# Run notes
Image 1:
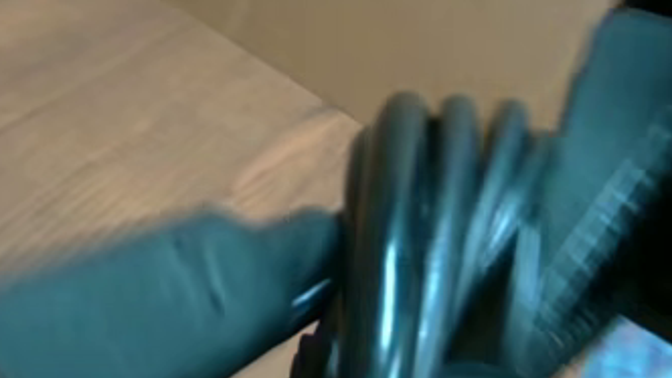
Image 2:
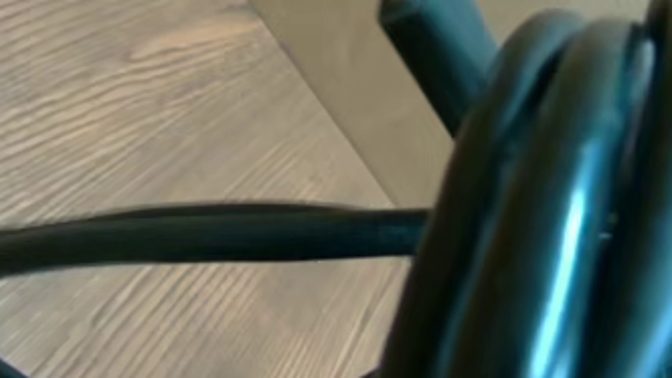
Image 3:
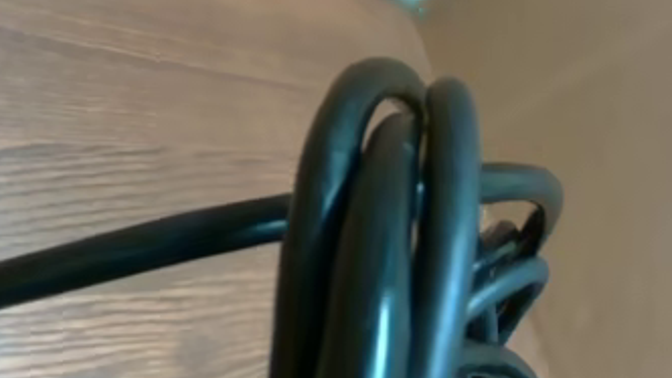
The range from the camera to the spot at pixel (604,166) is 810 millimetres.
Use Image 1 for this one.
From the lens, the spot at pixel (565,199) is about 99 millimetres away.
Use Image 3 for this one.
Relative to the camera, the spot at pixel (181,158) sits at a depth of 568 millimetres.
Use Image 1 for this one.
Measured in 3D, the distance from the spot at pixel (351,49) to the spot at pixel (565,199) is 770 millimetres.
